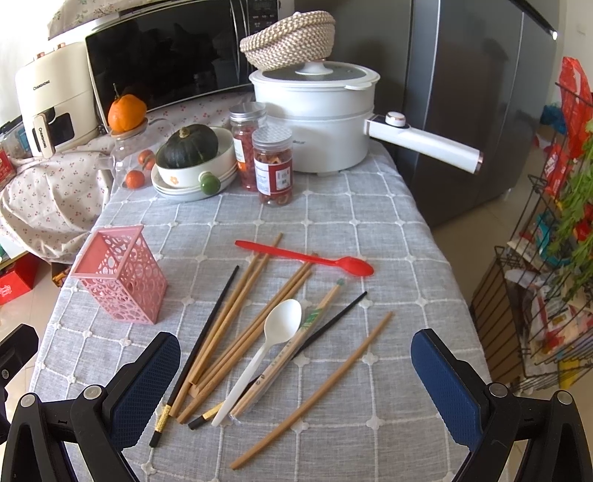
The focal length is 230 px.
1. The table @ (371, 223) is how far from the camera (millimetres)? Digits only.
403
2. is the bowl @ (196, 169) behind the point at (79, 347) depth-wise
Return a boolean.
True
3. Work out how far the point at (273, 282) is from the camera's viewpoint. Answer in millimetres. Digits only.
339
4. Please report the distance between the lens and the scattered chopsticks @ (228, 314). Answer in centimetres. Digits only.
29.4
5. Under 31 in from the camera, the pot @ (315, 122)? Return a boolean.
True
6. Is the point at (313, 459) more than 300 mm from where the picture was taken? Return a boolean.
False
